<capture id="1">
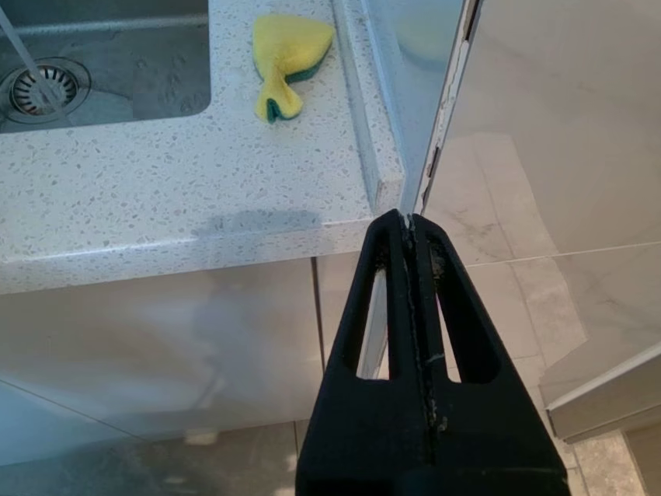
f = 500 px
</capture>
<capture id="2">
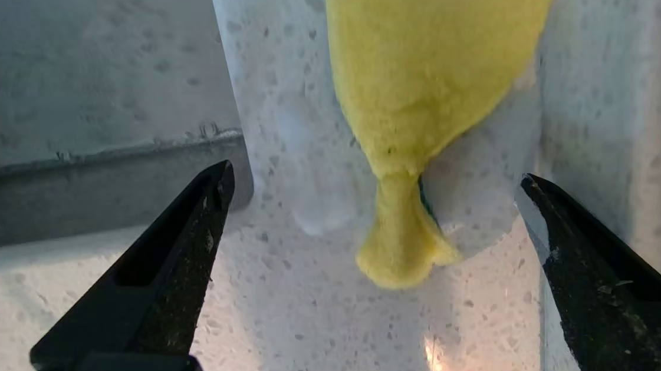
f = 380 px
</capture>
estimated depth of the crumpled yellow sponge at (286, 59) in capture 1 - 0.358 metres
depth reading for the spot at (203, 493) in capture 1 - 1.005 metres
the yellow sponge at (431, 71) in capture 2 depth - 0.108 metres
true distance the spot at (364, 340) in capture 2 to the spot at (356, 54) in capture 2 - 0.109 metres
